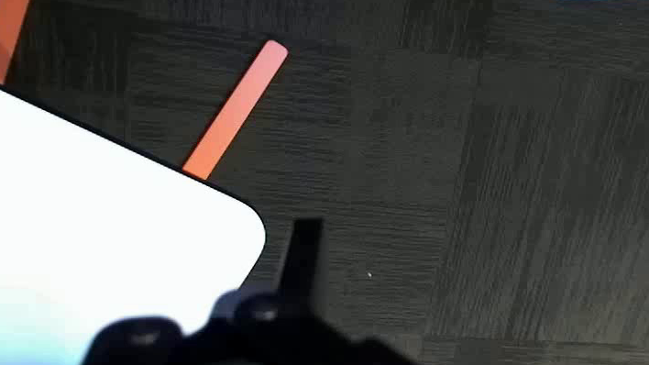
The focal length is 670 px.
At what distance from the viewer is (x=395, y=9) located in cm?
120.7

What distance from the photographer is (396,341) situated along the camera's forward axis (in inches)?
59.26

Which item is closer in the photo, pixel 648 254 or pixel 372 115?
pixel 372 115

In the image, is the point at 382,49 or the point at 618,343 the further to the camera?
the point at 618,343

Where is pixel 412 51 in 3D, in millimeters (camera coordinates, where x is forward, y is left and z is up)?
(1241, -166, 244)

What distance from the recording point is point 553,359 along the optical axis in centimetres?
157.0

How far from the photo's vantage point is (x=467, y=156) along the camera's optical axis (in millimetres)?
1337

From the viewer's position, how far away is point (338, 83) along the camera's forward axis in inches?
49.39

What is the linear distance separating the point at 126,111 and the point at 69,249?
2.224ft

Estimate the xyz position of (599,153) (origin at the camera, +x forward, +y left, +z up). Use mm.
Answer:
(1358, -573, 60)

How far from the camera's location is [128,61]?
1.211m

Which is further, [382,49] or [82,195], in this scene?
[382,49]

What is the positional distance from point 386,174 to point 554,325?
569 mm

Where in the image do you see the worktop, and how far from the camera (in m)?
(34, 193), 0.586 m

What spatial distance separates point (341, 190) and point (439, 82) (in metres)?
0.288

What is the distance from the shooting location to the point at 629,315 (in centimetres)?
153.7

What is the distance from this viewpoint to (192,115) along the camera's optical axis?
125.7cm

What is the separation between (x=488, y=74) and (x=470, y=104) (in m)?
0.066
